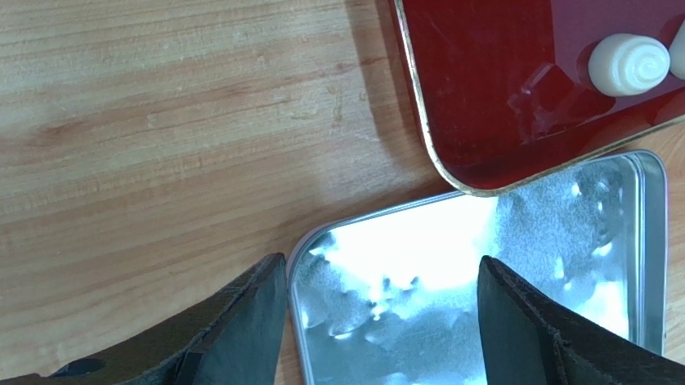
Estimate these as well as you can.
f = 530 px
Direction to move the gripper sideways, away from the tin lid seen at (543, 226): left.
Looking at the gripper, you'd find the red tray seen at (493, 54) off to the right in this shot.
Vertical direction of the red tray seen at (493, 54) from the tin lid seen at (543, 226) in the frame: up
